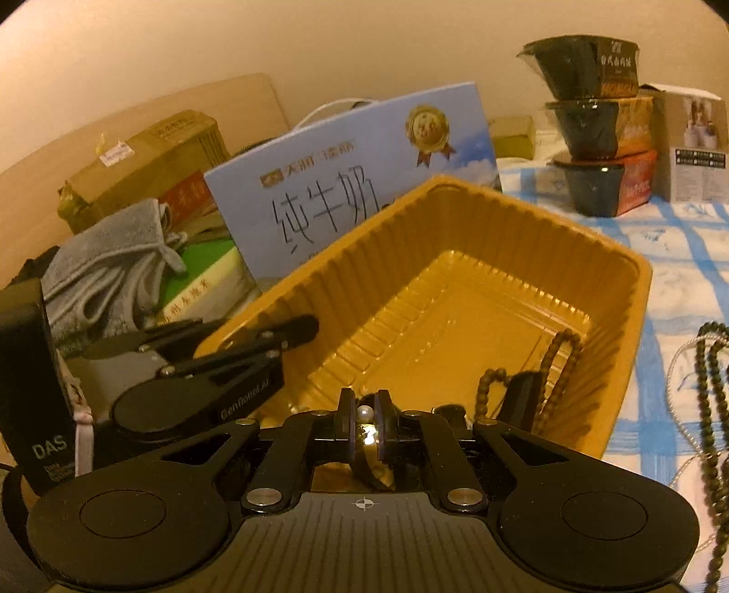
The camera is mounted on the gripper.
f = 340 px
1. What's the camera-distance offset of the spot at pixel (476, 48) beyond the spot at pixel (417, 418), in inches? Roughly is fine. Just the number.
28
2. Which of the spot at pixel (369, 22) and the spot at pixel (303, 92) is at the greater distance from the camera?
spot at pixel (303, 92)
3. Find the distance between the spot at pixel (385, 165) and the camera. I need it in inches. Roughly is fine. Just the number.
11
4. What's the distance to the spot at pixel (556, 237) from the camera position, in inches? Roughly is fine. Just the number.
10
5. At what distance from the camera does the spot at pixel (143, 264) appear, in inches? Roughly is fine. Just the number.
12
